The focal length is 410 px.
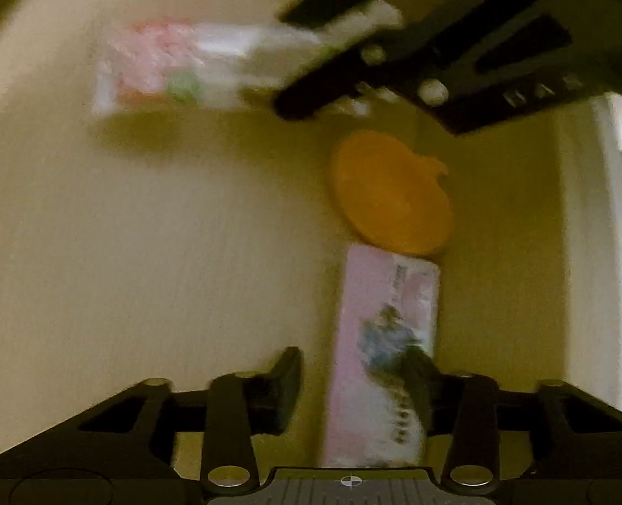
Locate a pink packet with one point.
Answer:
(387, 334)

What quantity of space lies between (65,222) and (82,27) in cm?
10.6

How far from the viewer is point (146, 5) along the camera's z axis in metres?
0.180

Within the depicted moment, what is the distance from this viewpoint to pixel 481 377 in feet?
0.312

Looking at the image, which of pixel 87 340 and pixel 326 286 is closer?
pixel 87 340

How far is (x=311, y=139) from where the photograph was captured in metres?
0.191

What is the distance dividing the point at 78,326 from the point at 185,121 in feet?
0.326

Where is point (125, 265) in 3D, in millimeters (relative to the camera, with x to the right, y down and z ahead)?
(-75, 5, 153)

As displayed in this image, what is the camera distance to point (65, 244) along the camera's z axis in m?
0.146

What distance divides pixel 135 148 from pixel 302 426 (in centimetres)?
13.7

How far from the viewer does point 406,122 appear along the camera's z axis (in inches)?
8.30

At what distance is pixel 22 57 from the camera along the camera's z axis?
0.151 m

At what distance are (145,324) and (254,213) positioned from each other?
6.5 centimetres

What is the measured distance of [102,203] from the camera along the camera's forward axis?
0.507 ft

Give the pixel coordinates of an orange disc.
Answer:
(390, 192)

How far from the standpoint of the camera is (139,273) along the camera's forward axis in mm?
154

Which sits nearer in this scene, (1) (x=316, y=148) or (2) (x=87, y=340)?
(2) (x=87, y=340)

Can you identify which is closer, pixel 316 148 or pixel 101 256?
pixel 101 256

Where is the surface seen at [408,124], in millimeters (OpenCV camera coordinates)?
(52, -70, 211)
